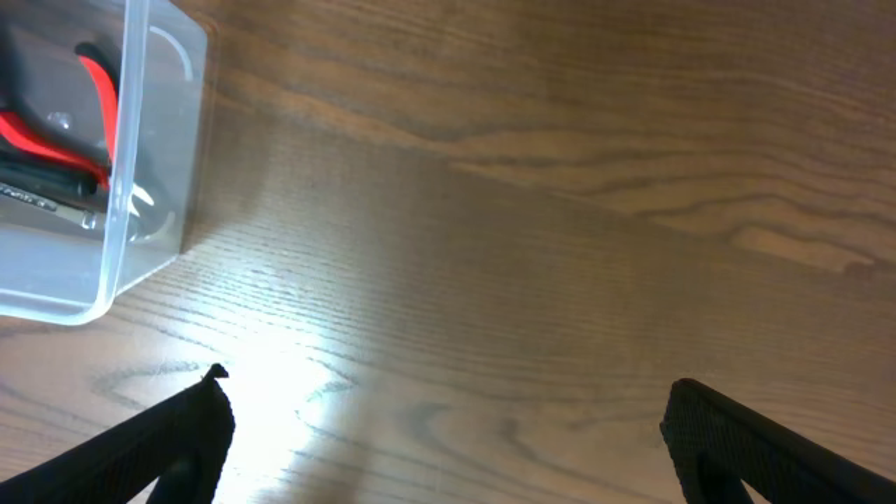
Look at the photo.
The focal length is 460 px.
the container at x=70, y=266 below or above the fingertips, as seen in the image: above
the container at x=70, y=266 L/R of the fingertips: left
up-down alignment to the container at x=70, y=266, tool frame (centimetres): down by 7.2
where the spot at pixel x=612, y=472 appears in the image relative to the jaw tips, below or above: below
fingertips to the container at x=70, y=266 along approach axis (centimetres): 21.2
